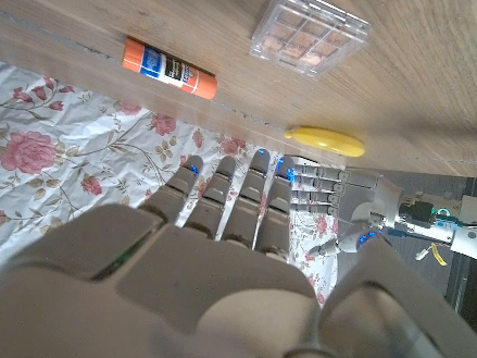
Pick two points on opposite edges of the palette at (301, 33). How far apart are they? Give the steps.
Physical size ≈ 7.6 cm
Opposite edges: (263, 15), (346, 55)
Size in the image = sqrt((346 - 263)^2 + (55 - 15)^2) = 92 px
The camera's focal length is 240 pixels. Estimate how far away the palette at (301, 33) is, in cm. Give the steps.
Depth = focal length * physical size / size in the image = 240 * 7.6 / 92 = 19.8 cm
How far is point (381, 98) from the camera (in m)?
0.28
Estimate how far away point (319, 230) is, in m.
1.07
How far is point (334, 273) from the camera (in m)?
1.15
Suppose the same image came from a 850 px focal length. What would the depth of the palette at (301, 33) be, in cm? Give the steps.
Depth = focal length * physical size / size in the image = 850 * 7.6 / 92 = 70.2 cm
